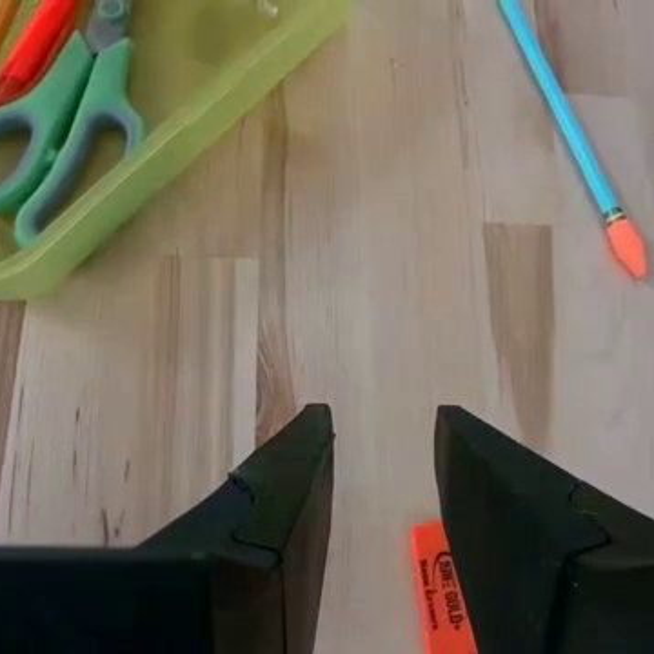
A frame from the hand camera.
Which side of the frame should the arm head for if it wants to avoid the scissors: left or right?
Right
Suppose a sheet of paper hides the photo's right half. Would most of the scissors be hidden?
No
